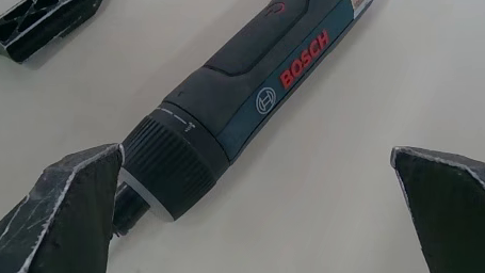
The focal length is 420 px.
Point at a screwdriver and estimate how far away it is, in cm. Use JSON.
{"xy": [182, 147], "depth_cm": 15.2}
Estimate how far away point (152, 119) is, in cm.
15.8
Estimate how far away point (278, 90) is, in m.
0.173
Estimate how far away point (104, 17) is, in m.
0.211
